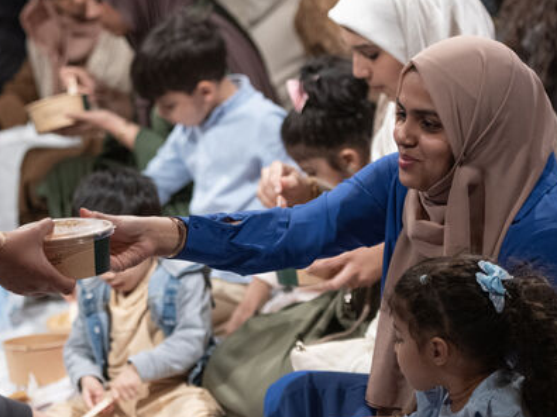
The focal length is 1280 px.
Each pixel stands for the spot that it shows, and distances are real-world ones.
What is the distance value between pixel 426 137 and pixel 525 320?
1.38ft

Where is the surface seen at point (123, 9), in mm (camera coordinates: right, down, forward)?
(-678, -874, 5567)

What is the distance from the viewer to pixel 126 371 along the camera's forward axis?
11.8ft

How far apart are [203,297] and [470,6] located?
1128mm

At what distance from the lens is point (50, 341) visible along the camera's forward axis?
4219mm

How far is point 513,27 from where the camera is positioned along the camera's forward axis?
4.45 meters

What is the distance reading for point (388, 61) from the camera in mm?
3254

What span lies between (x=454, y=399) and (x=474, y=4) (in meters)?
1.33

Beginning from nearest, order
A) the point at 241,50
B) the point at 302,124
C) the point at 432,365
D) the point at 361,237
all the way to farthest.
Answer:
the point at 432,365 < the point at 361,237 < the point at 302,124 < the point at 241,50

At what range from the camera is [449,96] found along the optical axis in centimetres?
246

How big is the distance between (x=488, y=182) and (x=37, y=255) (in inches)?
34.3

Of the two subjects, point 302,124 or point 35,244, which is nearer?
point 35,244

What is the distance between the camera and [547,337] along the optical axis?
2.30m

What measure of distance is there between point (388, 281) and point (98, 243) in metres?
0.64

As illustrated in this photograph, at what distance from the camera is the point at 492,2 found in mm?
5324

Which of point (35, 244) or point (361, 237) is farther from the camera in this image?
point (361, 237)

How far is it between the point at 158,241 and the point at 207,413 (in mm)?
1080

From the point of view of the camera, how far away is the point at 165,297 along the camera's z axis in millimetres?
3748

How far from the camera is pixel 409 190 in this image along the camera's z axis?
2639 mm

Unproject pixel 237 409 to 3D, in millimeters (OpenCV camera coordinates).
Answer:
(-112, 552, 3511)

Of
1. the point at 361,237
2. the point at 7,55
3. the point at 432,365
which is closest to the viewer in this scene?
the point at 432,365

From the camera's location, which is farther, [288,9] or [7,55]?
[7,55]

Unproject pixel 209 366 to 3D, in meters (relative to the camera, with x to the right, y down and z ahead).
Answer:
(-0.20, 0.46, 3.69)
